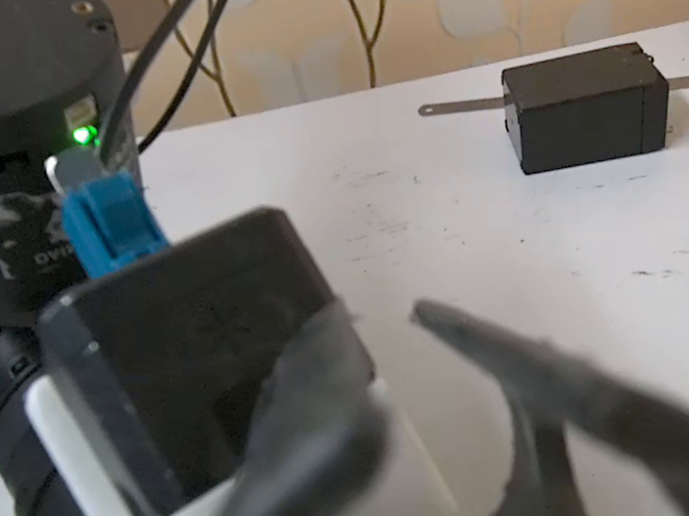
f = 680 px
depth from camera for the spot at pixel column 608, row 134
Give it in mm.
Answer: Looks like 444 millimetres.
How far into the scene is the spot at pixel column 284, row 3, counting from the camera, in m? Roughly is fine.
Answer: 0.65 metres from the camera.
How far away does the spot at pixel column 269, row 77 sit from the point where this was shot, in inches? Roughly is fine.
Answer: Close to 27 inches.
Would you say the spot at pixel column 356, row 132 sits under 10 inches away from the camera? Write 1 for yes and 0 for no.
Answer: 0
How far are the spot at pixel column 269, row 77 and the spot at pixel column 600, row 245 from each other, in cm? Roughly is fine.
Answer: About 40 centimetres.
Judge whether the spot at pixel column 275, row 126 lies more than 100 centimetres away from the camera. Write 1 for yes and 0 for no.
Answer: 0
